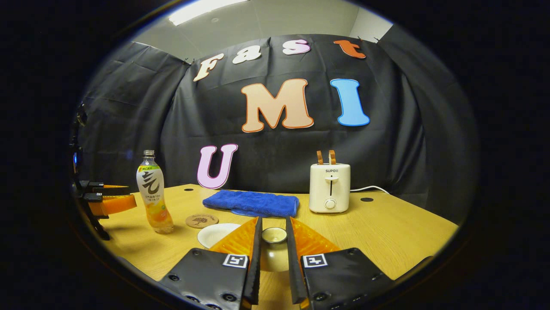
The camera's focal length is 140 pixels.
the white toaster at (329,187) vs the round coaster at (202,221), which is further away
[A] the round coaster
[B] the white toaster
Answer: B
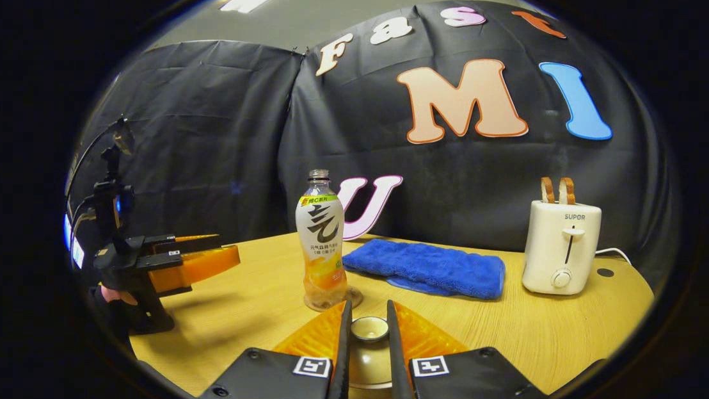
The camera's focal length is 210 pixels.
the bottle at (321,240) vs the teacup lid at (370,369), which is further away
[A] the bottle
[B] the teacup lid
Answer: A
